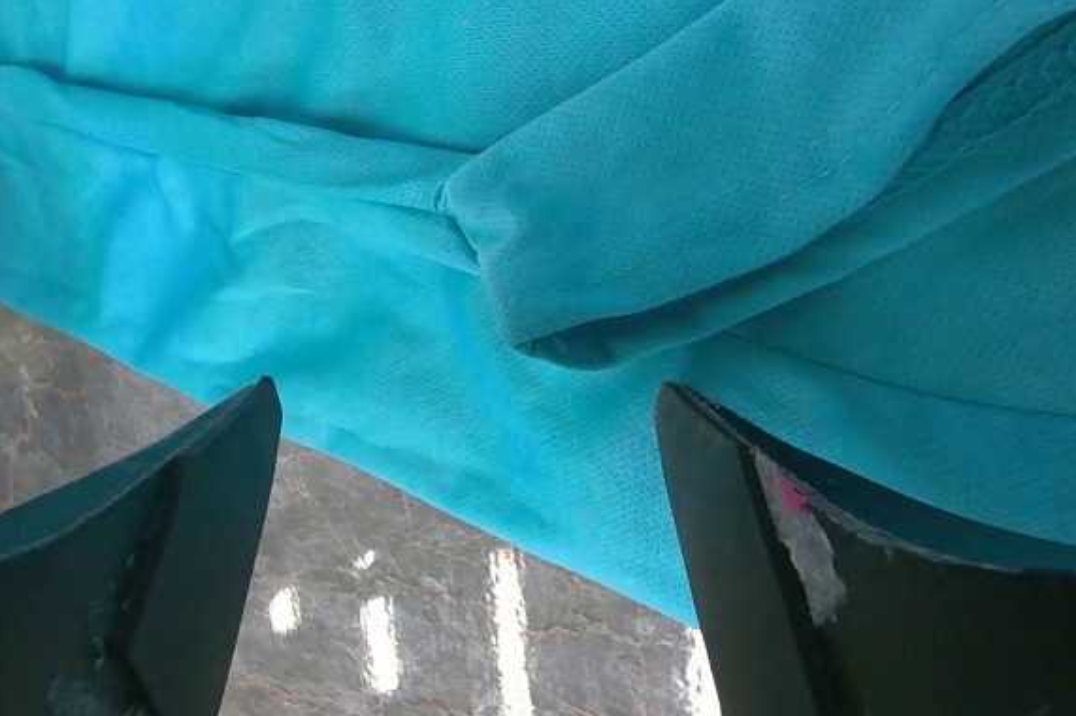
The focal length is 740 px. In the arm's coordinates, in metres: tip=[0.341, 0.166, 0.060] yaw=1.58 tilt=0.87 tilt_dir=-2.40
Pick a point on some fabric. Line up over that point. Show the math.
Fabric: pixel (473, 146)
Where the gripper would land: (575, 348)
Offset right in the picture ≈ -0.033 m
Offset up in the picture ≈ 0.048 m
Picture right, in the arm's axes = (cos(yaw), sin(yaw)) = (cos(1.58), sin(1.58)) = (-0.009, 1.000)
Picture up, in the arm's axes = (-sin(yaw), cos(yaw)) = (-1.000, -0.009)
Move = offset right × picture right + offset up × picture up = -0.033 × (-0.009, 1.000) + 0.048 × (-1.000, -0.009) = (-0.048, -0.033) m
Target = tip + move = (0.341, 0.166) + (-0.048, -0.033) = (0.293, 0.133) m
Length of the move = √((-0.048)² + (-0.033)²) = 0.058 m
Lined up already (within 0.02 m)? 0.058 ≥ 0.02, so no
